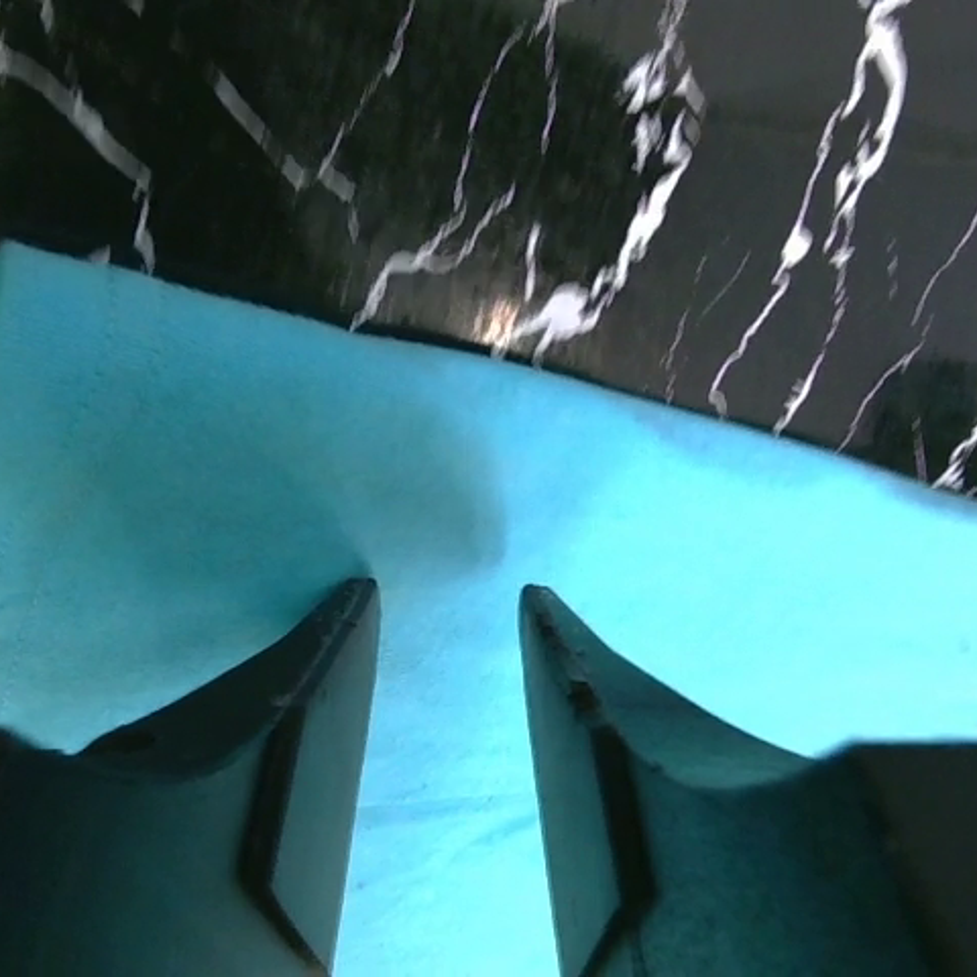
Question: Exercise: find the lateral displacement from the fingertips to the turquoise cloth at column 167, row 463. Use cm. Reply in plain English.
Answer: I need to move sideways to line up with the turquoise cloth, and the move is 4 centimeters to the left.

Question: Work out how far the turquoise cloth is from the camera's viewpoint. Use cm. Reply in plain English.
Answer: From the viewpoint of this photo, the turquoise cloth is 12 centimeters away.

